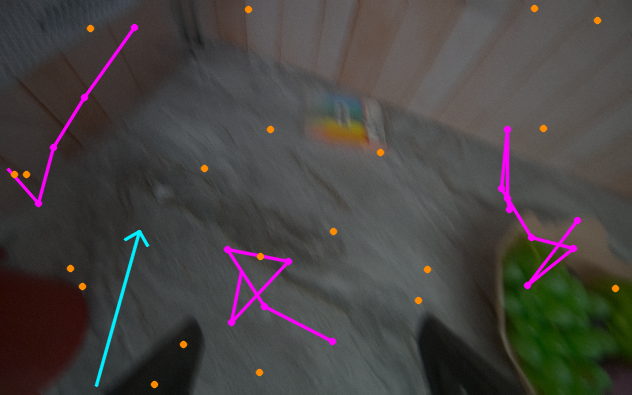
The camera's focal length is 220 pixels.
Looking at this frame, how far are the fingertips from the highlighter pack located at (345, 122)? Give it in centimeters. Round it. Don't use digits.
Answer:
Thirty centimetres.
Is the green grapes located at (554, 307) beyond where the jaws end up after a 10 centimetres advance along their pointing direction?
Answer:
No.
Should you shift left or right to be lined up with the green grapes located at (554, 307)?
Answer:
Right.
